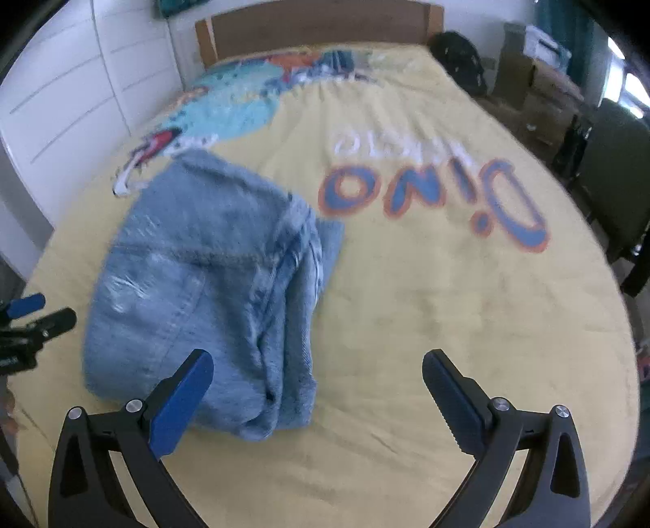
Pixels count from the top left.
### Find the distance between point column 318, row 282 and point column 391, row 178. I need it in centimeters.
approx 21.9 cm

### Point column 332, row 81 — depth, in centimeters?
It's 72.1 cm away.

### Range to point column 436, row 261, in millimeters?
Roughly 259 mm.

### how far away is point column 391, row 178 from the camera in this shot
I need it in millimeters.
It's roughly 345 mm from the lens.

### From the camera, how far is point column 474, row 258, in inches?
The depth is 10.2 in.

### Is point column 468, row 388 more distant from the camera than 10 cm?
No.

